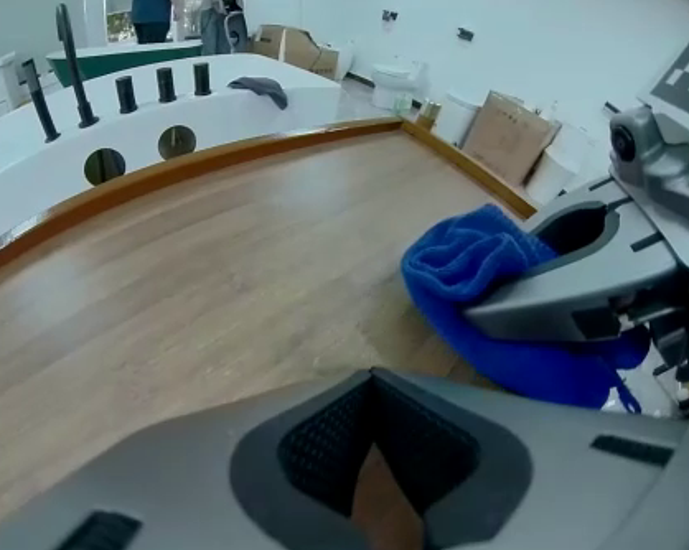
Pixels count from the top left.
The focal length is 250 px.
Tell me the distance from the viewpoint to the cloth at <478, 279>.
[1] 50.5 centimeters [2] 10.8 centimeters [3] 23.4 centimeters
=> 2
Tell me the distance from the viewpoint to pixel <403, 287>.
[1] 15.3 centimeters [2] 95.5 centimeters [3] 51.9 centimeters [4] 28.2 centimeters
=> 1
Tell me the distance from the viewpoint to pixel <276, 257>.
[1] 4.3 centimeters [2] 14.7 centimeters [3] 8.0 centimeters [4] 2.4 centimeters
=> 2
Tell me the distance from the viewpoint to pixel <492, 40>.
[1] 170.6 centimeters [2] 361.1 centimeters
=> 1
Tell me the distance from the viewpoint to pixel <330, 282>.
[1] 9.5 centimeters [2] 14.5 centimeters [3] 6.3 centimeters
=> 2
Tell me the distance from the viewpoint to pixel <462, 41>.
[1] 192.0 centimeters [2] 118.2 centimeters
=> 1
